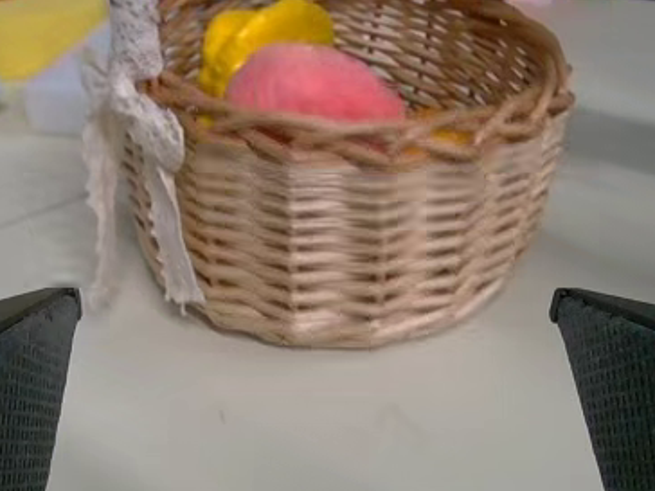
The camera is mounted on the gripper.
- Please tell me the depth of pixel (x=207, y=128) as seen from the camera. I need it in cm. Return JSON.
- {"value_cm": 24.6}
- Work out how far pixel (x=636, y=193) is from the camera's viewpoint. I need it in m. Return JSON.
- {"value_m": 0.402}
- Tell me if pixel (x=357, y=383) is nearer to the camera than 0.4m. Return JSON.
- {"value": true}
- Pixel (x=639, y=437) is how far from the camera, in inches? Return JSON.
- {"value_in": 3.3}
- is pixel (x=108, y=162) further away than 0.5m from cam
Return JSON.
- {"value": false}
